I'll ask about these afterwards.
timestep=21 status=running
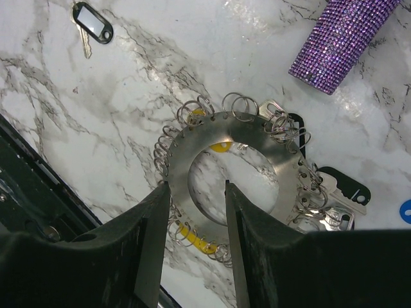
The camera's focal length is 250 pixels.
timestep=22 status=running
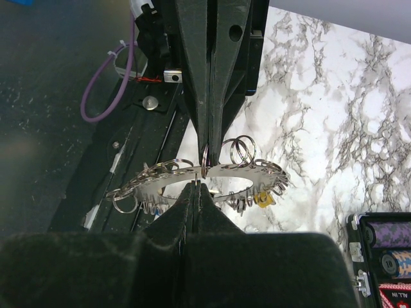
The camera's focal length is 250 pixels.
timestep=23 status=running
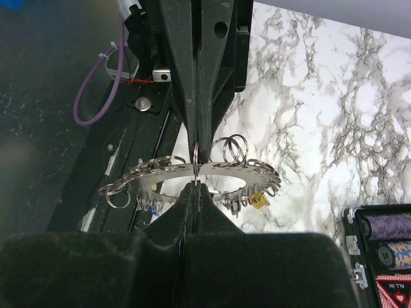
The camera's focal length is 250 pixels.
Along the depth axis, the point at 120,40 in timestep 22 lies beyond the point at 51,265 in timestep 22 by 0.49 meters.
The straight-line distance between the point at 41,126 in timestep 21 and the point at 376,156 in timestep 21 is 0.35 meters.
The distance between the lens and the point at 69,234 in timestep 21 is 0.33 meters.
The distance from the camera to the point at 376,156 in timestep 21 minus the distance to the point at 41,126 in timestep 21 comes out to -0.10 meters.
